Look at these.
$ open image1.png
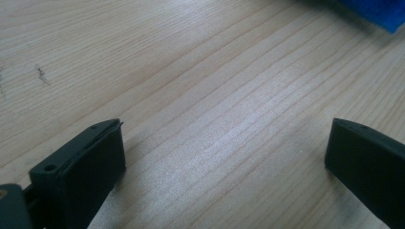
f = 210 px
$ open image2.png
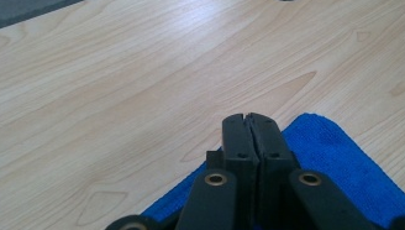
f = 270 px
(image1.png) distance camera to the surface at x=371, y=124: 104 mm.
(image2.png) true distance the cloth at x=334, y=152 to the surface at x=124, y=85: 158 mm.
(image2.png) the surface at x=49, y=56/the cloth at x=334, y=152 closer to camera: The cloth at x=334, y=152.
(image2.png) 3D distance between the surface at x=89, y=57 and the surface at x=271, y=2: 180 mm.
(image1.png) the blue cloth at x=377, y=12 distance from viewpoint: 124 mm.
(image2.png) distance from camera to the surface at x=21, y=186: 164 mm.
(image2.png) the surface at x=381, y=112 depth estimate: 197 mm.
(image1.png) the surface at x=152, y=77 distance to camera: 118 mm.
